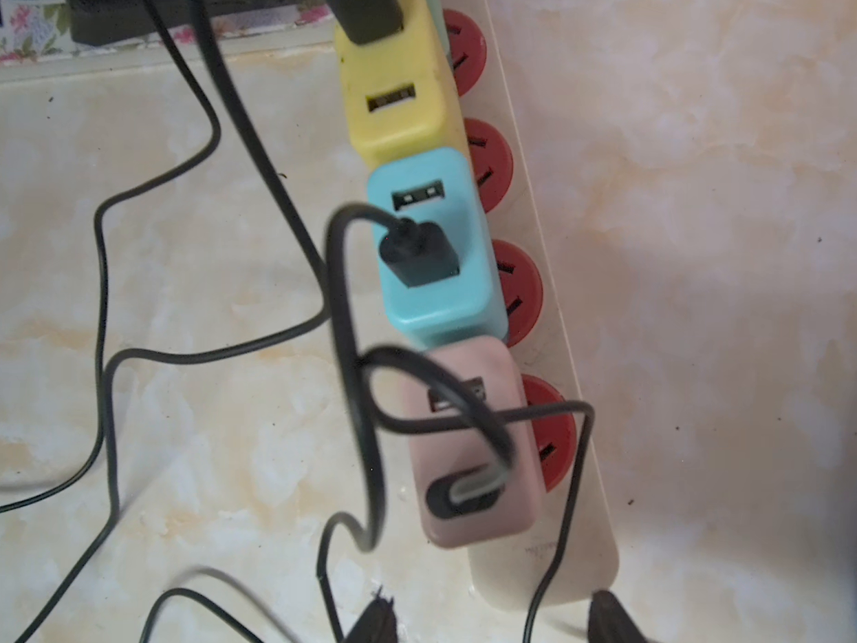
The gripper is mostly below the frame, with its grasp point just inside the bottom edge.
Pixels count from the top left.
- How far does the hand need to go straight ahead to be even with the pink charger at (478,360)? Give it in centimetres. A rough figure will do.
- 3 cm.
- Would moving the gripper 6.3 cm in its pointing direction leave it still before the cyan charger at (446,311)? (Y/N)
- N.
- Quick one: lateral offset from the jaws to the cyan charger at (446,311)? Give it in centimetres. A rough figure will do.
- 1 cm to the left.
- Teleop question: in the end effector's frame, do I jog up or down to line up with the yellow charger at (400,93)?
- Up.
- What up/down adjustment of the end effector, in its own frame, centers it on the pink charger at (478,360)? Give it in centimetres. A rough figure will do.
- 4 cm up.
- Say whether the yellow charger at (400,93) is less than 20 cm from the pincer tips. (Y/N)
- Y.
